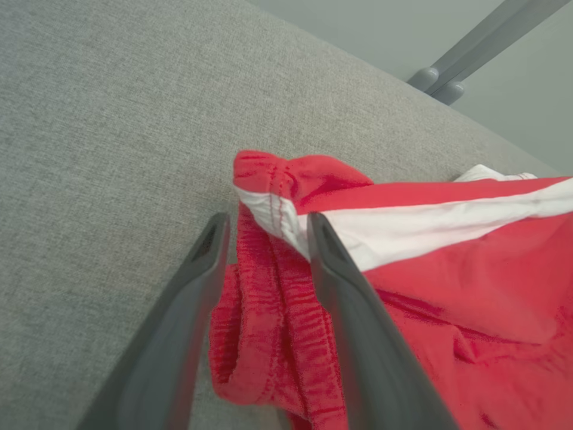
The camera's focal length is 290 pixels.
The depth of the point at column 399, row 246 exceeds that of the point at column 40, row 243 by 50 mm.
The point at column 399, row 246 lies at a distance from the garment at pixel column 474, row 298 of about 55 mm.
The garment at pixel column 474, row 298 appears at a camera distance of 170 mm.
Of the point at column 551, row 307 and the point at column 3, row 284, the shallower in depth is the point at column 3, row 284.
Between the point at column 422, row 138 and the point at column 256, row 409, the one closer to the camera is the point at column 256, row 409.
